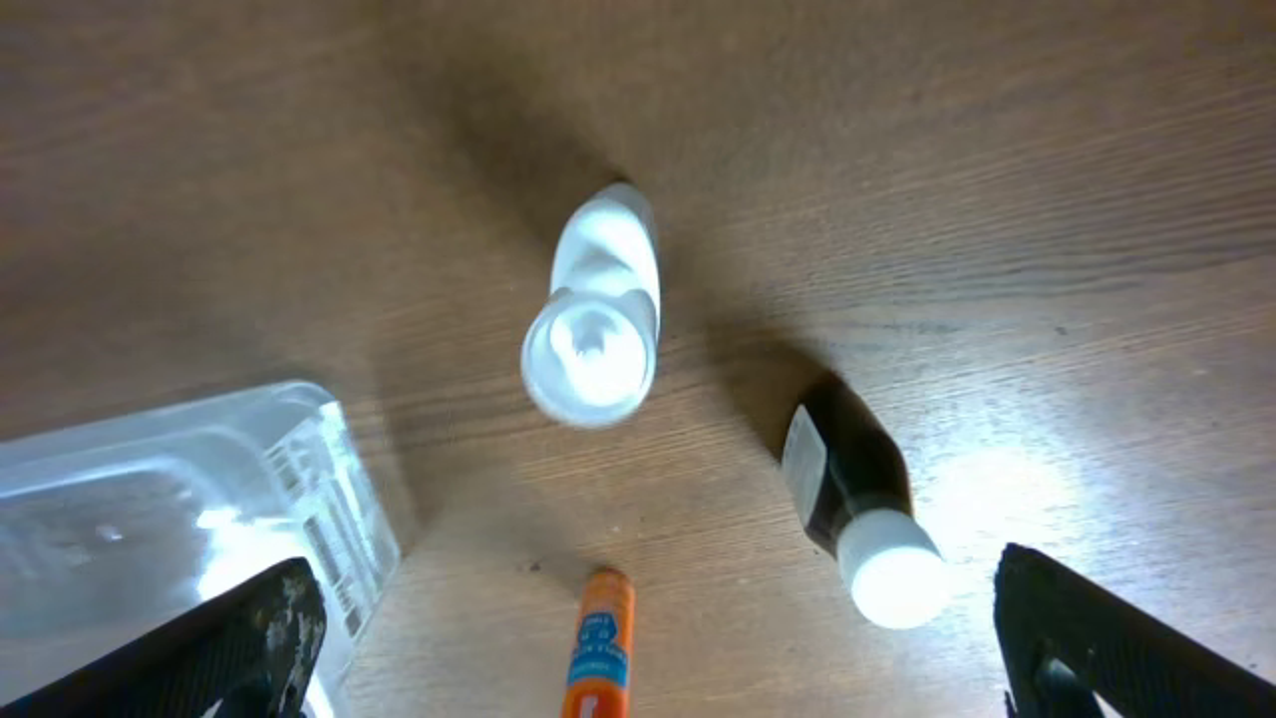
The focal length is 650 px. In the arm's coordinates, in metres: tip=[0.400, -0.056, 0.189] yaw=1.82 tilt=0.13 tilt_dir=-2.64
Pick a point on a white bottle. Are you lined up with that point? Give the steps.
White bottle: pixel (595, 328)
Spot straight below the gripper: (641, 424)
Error right in the image ≈ -0.010 m
Error up in the image ≈ 0.024 m
Image right, in the arm's axes = (cos(yaw), sin(yaw)) = (cos(1.82), sin(1.82)) = (-0.247, 0.969)
Image up, in the arm's axes = (-sin(yaw), cos(yaw)) = (-0.969, -0.247)
Move = error right × image right + error up × image up = -0.010 × (-0.247, 0.969) + 0.024 × (-0.969, -0.247) = (-0.021, -0.016) m
Target = tip + move = (0.400, -0.056) + (-0.021, -0.016) = (0.379, -0.072) m
Length of the move = √((-0.021)² + (-0.016)²) = 0.026 m
Lined up (within 0.02 m)? 0.026 ≥ 0.02, so no
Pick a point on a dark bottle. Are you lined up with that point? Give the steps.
Dark bottle: pixel (844, 467)
Spot straight below the gripper: (641, 424)
Error right in the image ≈ 0.072 m
Error up in the image ≈ -0.045 m
Image right, in the arm's axes = (cos(yaw), sin(yaw)) = (cos(1.82), sin(1.82)) = (-0.247, 0.969)
Image up, in the arm's axes = (-sin(yaw), cos(yaw)) = (-0.969, -0.247)
Move = error right × image right + error up × image up = 0.072 × (-0.247, 0.969) + (-0.045) × (-0.969, -0.247) = (0.026, 0.081) m
Target = tip + move = (0.400, -0.056) + (0.026, 0.081) = (0.426, 0.025) m
Length of the move = √(0.026² + 0.081²) = 0.085 m
Lined up (within 0.02 m)? 0.085 ≥ 0.02, so no
